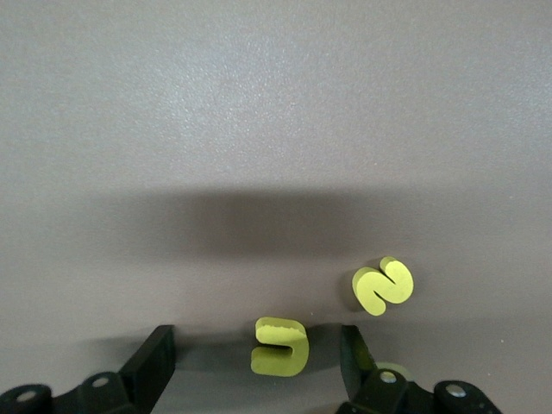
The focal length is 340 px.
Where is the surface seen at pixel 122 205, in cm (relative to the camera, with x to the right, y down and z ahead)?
(-6.4, -0.2, 13.7)

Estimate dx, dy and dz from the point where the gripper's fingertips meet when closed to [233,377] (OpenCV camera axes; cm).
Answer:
(-1.0, 1.4, -1.3)

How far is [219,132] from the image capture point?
0.442 ft

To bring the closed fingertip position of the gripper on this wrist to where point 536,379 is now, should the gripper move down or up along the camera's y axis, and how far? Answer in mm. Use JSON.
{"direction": "down", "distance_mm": 20}

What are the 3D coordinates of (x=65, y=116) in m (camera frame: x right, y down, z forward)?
(-0.084, -0.037, 0.130)

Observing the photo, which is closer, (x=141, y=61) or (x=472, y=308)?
(x=141, y=61)

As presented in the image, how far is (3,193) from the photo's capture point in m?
0.133

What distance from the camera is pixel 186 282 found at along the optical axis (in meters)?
0.143

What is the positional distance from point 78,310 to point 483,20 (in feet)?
0.681

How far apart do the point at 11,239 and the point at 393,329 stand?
169 mm

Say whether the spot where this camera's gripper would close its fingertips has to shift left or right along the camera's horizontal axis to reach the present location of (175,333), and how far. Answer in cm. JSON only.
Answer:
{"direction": "left", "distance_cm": 3.5}

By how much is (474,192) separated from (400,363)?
0.085 metres

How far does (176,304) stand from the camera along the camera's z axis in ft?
0.474

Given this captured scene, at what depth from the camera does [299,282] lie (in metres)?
0.147

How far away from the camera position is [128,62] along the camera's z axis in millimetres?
129

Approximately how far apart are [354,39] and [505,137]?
0.254 feet

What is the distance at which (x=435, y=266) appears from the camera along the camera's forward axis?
0.490 ft

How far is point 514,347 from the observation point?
158mm

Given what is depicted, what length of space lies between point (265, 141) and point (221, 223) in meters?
0.039

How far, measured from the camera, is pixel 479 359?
0.519ft

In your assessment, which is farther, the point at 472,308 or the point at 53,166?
the point at 472,308

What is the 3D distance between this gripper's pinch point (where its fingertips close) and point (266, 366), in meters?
0.021

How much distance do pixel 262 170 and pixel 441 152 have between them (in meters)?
0.076

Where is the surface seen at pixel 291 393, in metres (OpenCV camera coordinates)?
(0.006, 0.085, 0.155)
